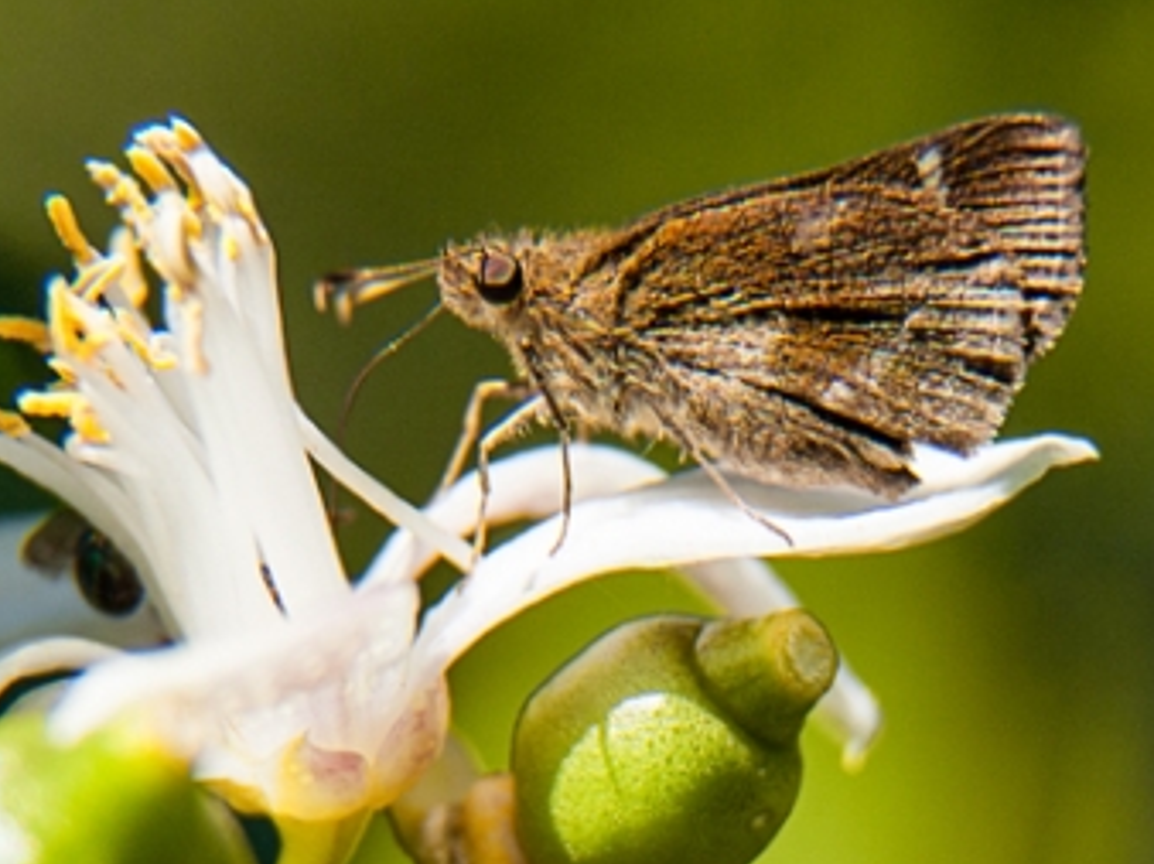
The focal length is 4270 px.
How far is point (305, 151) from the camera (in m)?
0.135
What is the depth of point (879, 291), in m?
0.099
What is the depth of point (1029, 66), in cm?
13.7
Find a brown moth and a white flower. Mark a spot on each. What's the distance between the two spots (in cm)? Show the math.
Brown moth: pixel (786, 309), depth ~ 9.9 cm
White flower: pixel (257, 534), depth ~ 9.1 cm
Gap across the image ~ 1.3 cm
Depth gap = 9.9 - 9.1 = 0.8 cm
Straight-line distance = sqrt(gap across the image**2 + depth gap**2) = sqrt(1.3**2 + 0.8**2) = 1.5 cm
